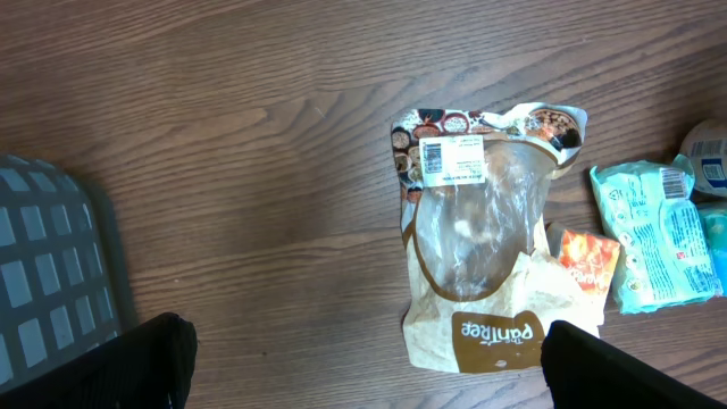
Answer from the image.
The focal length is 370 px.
The way the white label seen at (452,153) must go, vertically in the frame, to land at the teal packet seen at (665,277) is down.
If the teal packet were picked up and set down at the white label, it would have traveled across the image to the left.
